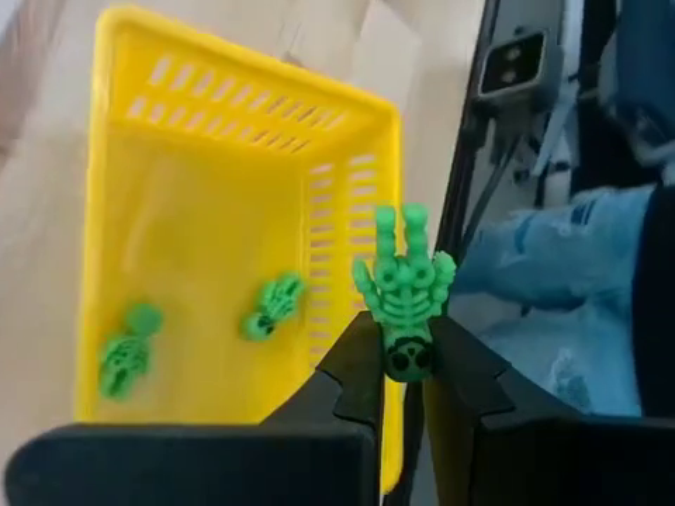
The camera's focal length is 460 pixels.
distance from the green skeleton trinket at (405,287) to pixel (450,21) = 28.8 centimetres.
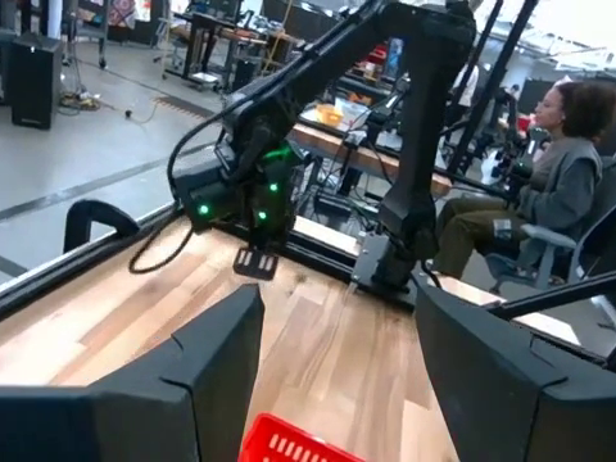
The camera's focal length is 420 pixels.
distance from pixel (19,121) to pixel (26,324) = 335.6 centimetres.
